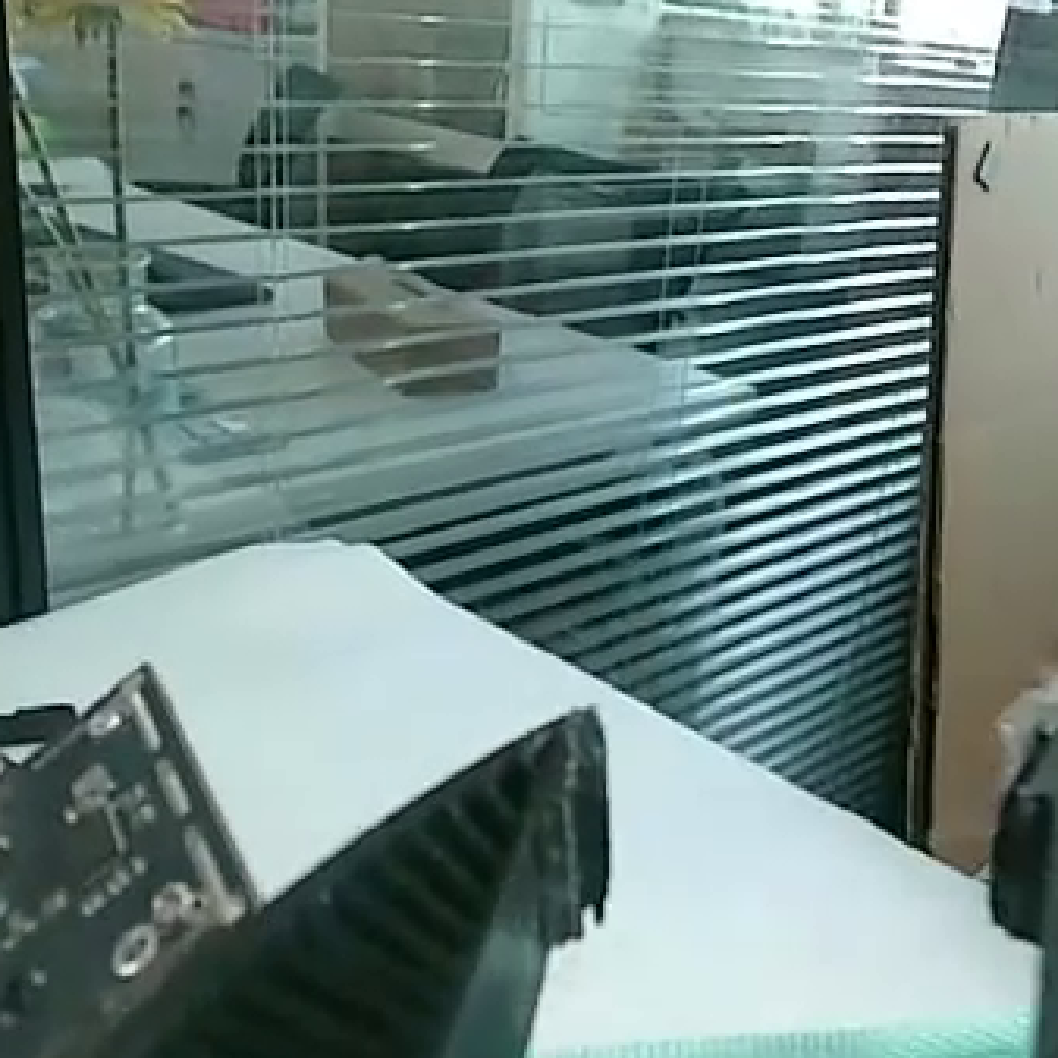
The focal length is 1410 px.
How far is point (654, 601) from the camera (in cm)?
105.2
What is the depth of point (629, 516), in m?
1.012
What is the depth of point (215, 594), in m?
0.735
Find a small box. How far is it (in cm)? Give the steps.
Pixel: (422, 337)
Edges: (387, 382), (431, 284)
Apparent size = √((431 - 387)² + (382 - 284)²) = 107 px
Real size ≈ 6.3 cm
Distance = focal length · real size / apparent size = 1410 · 6.3 / 107 = 83.0 cm
